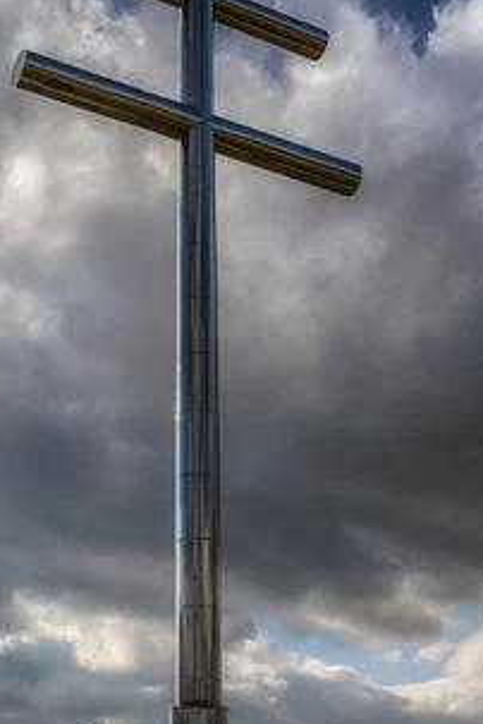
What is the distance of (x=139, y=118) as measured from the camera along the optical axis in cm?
1764

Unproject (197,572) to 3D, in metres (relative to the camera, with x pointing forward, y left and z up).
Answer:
(15.60, 0.56, -2.65)

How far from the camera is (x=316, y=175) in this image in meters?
19.3

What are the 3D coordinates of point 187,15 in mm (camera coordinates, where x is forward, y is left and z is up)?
(18560, 815, 5206)

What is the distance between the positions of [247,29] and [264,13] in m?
0.38

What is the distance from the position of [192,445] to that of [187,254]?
2765 millimetres

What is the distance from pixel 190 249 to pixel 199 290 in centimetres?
64

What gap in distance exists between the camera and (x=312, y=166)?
1910 cm

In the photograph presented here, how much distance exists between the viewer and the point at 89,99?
17.5 m

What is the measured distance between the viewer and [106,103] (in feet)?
57.3

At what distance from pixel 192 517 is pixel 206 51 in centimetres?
704

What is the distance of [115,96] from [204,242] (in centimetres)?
241

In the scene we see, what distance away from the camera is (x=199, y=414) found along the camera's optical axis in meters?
16.3

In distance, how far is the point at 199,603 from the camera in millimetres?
15464

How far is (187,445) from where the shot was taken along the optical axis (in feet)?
53.2

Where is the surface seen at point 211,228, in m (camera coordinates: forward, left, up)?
(17.34, 0.43, 1.88)

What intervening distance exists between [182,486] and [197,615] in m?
1.68

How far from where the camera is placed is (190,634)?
15339 millimetres
